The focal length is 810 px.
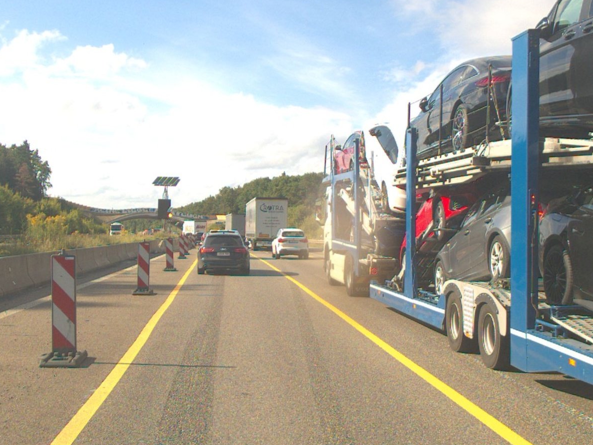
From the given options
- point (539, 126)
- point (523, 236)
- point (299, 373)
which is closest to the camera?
point (539, 126)

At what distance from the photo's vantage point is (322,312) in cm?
1565

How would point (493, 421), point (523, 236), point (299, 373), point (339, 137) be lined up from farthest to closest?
point (339, 137) → point (523, 236) → point (299, 373) → point (493, 421)

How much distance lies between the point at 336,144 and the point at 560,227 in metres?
14.0

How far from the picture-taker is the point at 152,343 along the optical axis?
431 inches

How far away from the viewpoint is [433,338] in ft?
39.6

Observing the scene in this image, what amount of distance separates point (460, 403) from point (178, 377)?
292 centimetres

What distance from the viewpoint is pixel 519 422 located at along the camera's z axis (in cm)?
686

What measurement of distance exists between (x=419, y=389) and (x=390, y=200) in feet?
31.1

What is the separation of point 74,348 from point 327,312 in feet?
23.5

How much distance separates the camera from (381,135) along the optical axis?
1837 centimetres

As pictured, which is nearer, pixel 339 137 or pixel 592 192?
pixel 592 192

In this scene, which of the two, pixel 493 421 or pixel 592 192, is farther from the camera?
pixel 592 192

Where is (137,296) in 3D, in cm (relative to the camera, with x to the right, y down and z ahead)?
(-371, 165, 1869)

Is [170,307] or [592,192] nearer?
[592,192]

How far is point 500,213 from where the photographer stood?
10.4 metres

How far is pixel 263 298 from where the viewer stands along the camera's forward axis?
18.4 meters

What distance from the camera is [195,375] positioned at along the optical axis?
28.7 ft

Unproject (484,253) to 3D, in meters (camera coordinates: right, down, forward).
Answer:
(2.54, 0.40, 11.07)

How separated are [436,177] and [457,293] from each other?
220 centimetres

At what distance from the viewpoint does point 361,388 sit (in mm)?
8126

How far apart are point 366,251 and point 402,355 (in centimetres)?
775

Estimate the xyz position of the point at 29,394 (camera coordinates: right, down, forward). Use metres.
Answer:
(-2.46, 1.51, 7.34)
